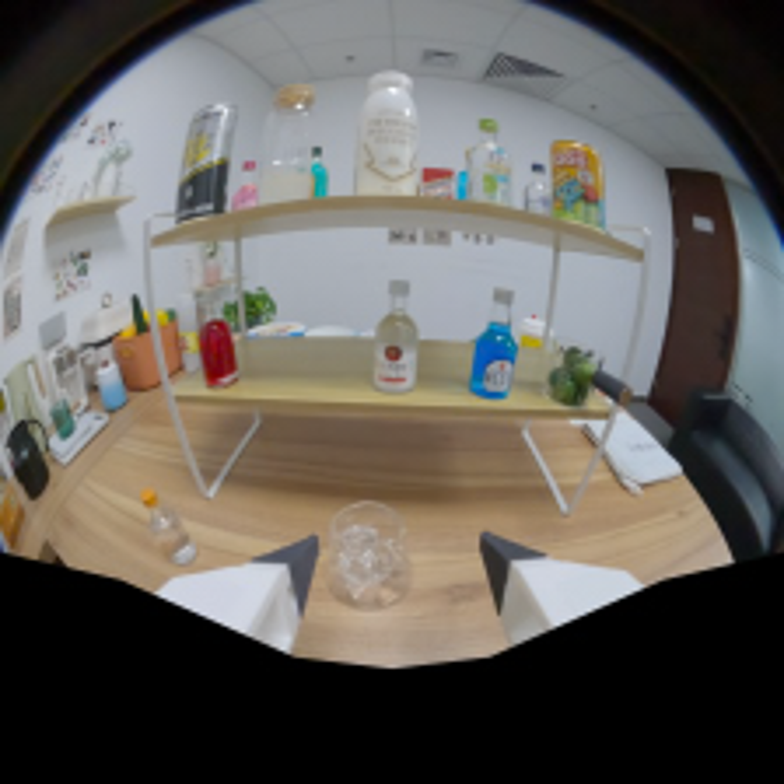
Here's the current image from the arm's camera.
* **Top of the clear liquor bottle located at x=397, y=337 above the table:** 24.5 cm
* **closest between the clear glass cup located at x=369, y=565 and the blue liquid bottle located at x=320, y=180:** the clear glass cup
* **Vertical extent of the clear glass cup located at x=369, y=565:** 7.2 cm
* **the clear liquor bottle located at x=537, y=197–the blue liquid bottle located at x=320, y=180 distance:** 25.4 cm
